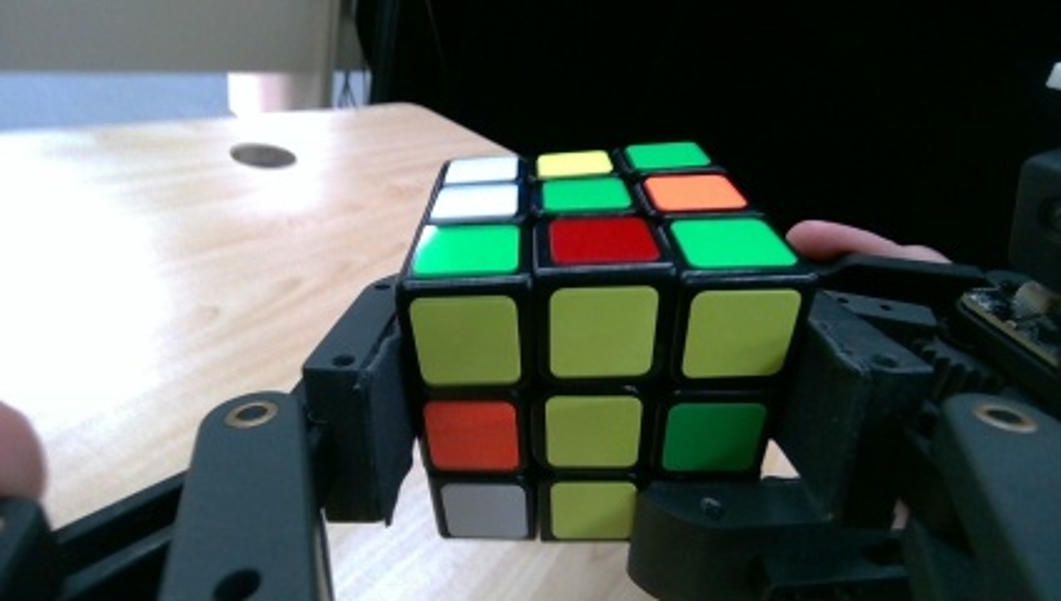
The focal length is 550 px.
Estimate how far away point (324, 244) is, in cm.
35.6
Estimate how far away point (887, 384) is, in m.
0.067
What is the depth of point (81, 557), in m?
0.061
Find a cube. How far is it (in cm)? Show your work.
Pixel: (601, 364)
Opposite edges: (409, 360), (801, 327)
Apparent span = sqrt((801 - 409)^2 + (360 - 327)^2) = 393 px
True span: about 5.7 cm
Distance = focal length * true span / apparent span = 550 * 5.7 / 393 = 8.0 cm
